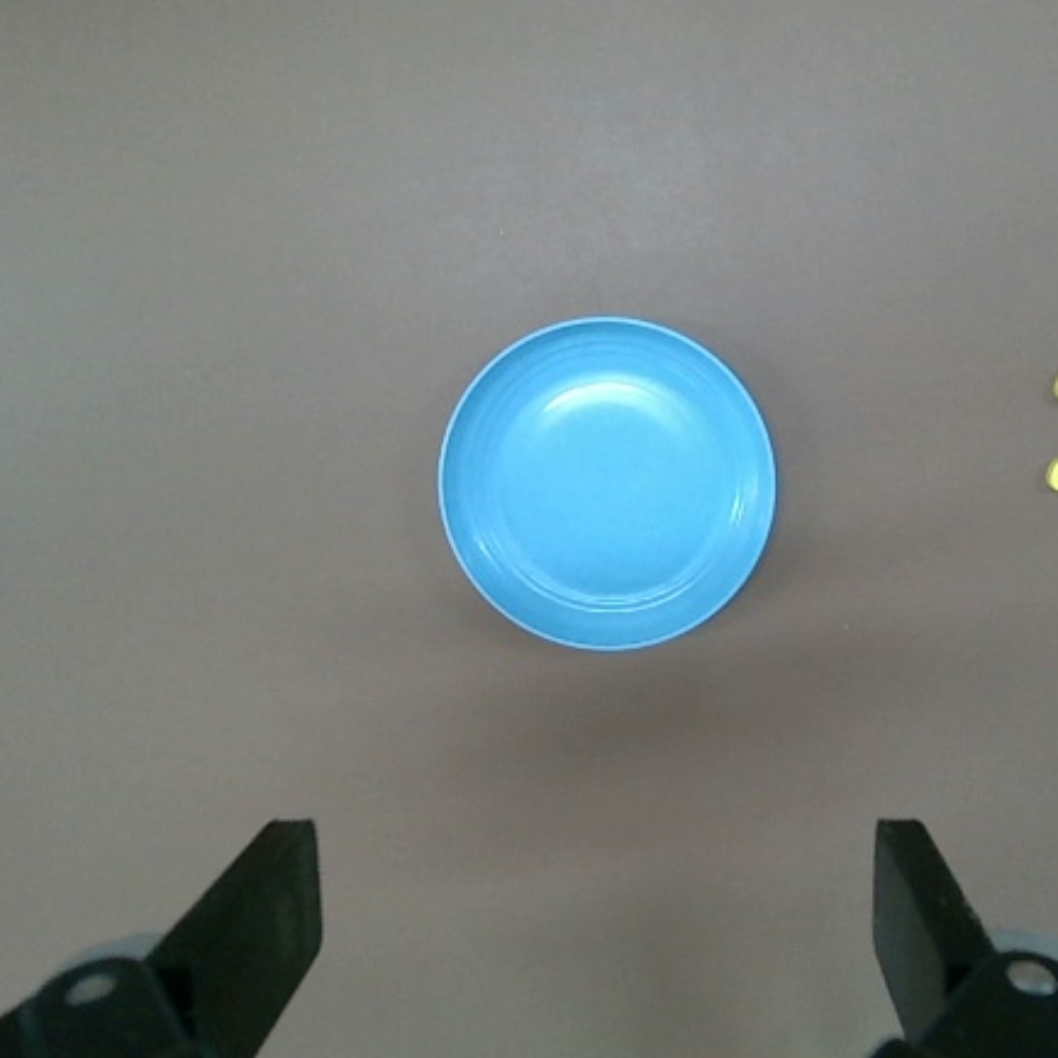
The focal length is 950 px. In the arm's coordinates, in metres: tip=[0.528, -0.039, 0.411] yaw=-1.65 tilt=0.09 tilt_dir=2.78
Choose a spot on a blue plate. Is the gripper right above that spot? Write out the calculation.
Blue plate: at (605, 459)
Going straight down, the gripper lands at: (658, 469)
Gap right in the picture ≈ -0.032 m
Gap up in the picture ≈ 0.007 m
Picture right, in the arm's axes = (cos(yaw), sin(yaw)) = (cos(-1.65), sin(-1.65)) = (-0.079, -0.997)
Picture up, in the arm's axes = (-sin(yaw), cos(yaw)) = (0.997, -0.079)
Move = gap right × picture right + gap up × picture up = -0.032 × (-0.079, -0.997) + 0.007 × (0.997, -0.079) = (0.010, 0.031) m
Goal = tip + move = (0.528, -0.039) + (0.010, 0.031) = (0.538, -0.008) m
Distance to move = √(0.010² + 0.031²) = 0.033 m
Lined up (within 0.02 m)? 0.033 ≥ 0.02, so no
